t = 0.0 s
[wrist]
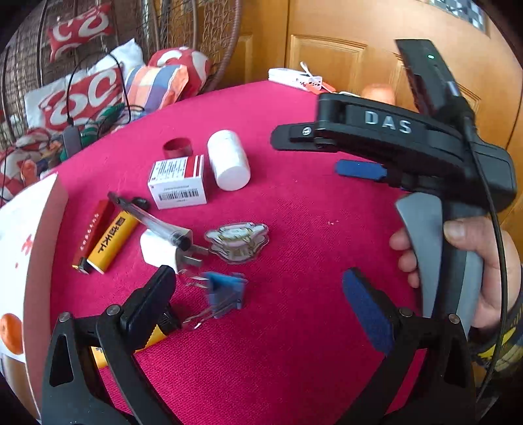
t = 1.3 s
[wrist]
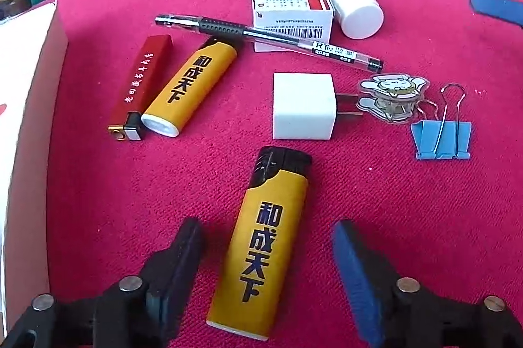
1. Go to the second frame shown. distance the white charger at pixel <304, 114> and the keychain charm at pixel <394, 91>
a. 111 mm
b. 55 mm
b
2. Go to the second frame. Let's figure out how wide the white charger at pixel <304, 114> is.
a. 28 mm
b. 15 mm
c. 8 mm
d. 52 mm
a
